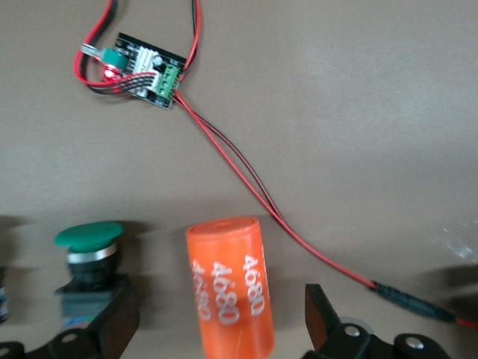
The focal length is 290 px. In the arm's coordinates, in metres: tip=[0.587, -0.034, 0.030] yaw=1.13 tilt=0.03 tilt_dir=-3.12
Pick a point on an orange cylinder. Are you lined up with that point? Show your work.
Orange cylinder: at (232, 288)
Going straight down, the gripper lands at: (223, 292)
Error right in the image ~ 0.006 m
Error up in the image ~ 0.004 m
Image right, in the arm's axes = (cos(yaw), sin(yaw)) = (cos(1.13), sin(1.13)) = (0.427, 0.904)
Image up, in the arm's axes = (-sin(yaw), cos(yaw)) = (-0.904, 0.427)
Move = error right * image right + error up * image up = 0.006 * (0.427, 0.904) + 0.004 * (-0.904, 0.427) = (-0.001, 0.007) m
Target = tip + move = (0.587, -0.034) + (-0.001, 0.007) = (0.586, -0.027) m
Distance to move = sqrt((-0.001)**2 + 0.007**2) = 0.007 m
Lined up (within 0.02 m)? 0.007 < 0.02, so yes
